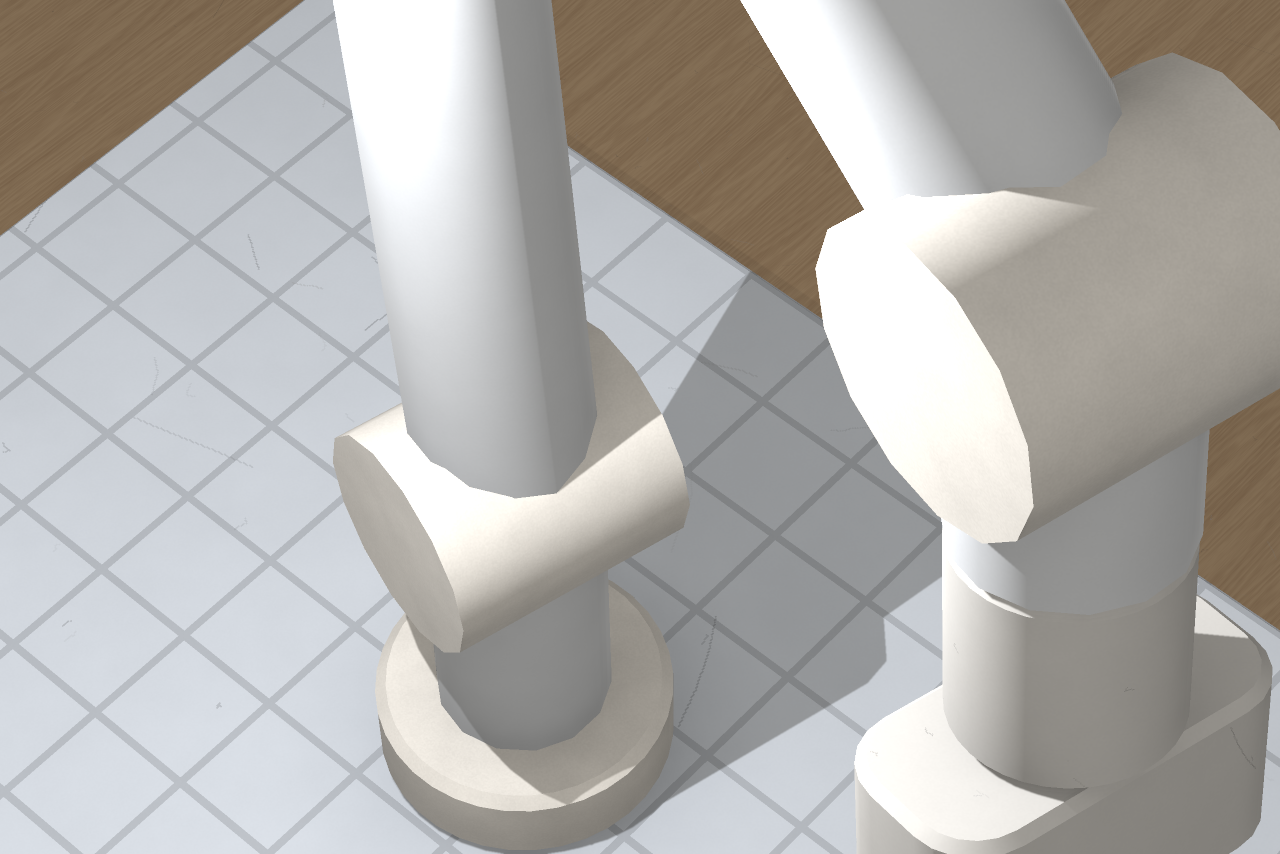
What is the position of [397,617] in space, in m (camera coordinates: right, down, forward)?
(-0.090, 0.071, 1.344)

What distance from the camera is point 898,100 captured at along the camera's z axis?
0.789m

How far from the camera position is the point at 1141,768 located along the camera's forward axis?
88.3cm

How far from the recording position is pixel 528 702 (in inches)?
48.91

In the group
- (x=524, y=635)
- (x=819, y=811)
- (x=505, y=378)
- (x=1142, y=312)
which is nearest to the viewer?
(x=1142, y=312)

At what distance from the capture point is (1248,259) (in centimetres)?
79.0

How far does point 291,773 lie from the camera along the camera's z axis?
51.33 inches

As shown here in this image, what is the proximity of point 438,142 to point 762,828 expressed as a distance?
356 mm

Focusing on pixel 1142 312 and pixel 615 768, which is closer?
pixel 1142 312

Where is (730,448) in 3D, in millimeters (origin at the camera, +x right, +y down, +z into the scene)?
(35, 8, 1388)

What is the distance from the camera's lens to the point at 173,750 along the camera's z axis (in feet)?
4.299

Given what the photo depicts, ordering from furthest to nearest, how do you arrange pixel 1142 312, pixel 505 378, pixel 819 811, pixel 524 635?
pixel 819 811, pixel 524 635, pixel 505 378, pixel 1142 312

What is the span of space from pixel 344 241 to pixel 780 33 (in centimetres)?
66.7

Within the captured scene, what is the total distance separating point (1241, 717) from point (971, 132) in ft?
0.647

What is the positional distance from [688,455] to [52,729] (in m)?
0.263

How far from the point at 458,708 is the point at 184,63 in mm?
1295

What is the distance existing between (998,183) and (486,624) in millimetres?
415

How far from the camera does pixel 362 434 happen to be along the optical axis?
116.2cm

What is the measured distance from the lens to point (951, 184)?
790 mm

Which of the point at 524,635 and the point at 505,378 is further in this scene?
the point at 524,635

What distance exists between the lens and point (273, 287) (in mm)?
1438

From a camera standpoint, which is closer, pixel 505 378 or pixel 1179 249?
pixel 1179 249

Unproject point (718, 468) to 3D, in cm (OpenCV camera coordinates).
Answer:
(3.0, 1.6, 138.3)
